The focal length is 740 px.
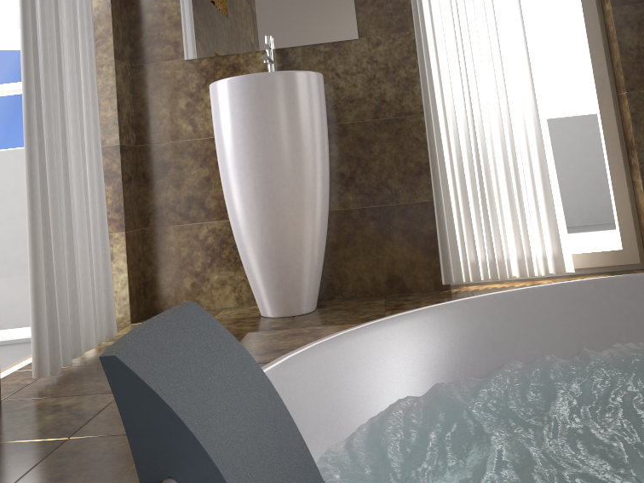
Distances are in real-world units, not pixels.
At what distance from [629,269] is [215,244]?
5.60 ft

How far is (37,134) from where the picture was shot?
7.00 feet

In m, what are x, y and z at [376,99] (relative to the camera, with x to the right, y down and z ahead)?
(0.23, -0.59, 3.08)

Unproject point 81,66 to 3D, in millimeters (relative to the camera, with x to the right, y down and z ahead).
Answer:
(-859, -610, 2531)

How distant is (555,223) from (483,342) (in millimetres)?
1555

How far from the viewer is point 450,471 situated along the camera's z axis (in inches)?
43.2

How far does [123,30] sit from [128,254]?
37.6 inches

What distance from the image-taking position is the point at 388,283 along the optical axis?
10.3ft

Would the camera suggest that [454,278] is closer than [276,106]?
No

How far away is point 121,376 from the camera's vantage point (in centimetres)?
80

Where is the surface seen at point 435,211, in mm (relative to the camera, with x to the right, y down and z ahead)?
(459, -124, 3053)

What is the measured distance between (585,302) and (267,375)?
2.71 ft

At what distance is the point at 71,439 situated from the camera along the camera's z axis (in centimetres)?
168

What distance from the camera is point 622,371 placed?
4.83 ft

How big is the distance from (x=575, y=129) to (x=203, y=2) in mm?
3418

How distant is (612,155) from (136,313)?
2061mm

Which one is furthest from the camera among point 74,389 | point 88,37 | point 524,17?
point 524,17

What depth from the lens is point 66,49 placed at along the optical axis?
2418 mm

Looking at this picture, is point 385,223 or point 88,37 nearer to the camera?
point 88,37

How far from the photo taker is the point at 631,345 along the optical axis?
5.39 ft

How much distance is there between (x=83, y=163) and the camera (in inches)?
98.3

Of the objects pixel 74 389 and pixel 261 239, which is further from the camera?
pixel 261 239

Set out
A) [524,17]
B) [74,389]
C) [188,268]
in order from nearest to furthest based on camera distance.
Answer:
1. [74,389]
2. [524,17]
3. [188,268]
